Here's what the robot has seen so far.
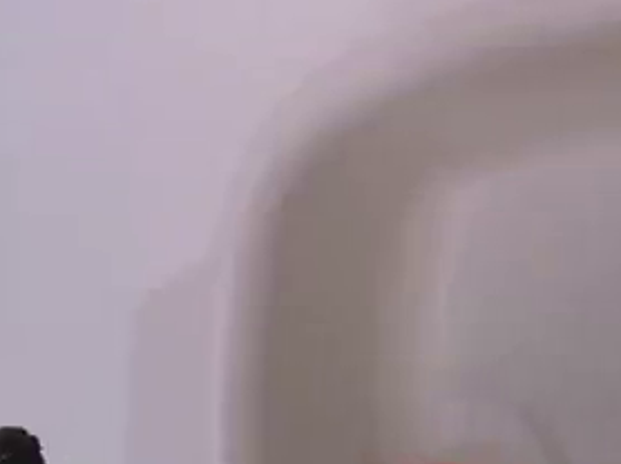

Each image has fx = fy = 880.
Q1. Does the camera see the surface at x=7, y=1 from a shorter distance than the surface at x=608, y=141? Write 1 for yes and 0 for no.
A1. 0

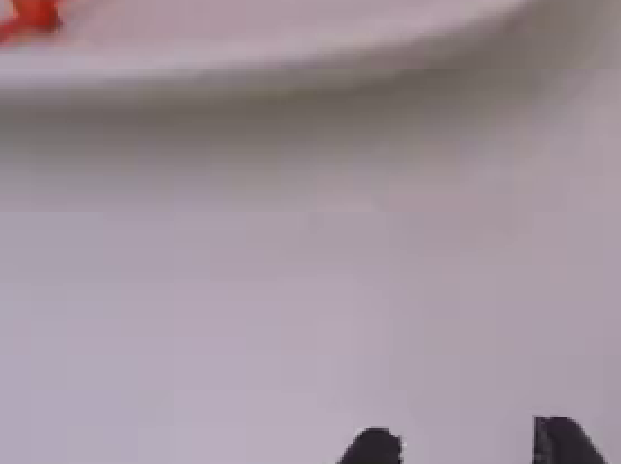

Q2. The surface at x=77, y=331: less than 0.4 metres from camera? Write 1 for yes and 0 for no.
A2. 1

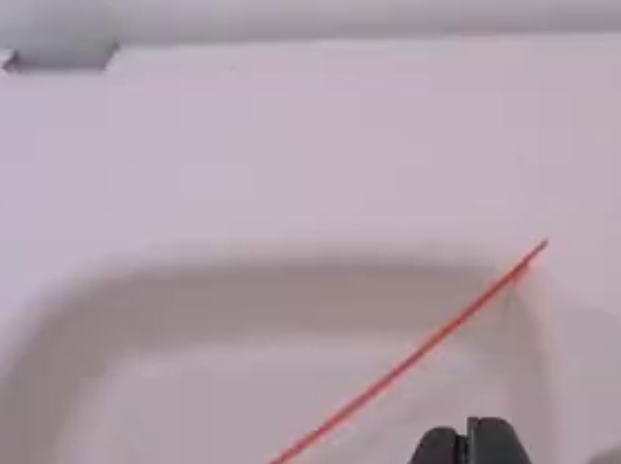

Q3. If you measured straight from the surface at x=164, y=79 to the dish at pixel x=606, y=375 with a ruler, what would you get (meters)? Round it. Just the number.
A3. 0.35

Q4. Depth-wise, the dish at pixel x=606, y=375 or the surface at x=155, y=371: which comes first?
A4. dish at pixel x=606, y=375

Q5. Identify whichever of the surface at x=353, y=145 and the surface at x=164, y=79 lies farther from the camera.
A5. surface at x=164, y=79

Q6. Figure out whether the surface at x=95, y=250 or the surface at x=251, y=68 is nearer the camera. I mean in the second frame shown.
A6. surface at x=251, y=68

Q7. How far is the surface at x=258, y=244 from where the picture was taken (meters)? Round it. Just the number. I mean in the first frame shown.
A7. 0.17

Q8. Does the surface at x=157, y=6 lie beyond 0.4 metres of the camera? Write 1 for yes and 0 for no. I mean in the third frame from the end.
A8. 0

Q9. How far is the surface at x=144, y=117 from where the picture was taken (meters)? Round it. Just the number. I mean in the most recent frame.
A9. 0.51

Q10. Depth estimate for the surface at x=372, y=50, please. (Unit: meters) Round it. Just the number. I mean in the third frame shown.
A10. 0.55

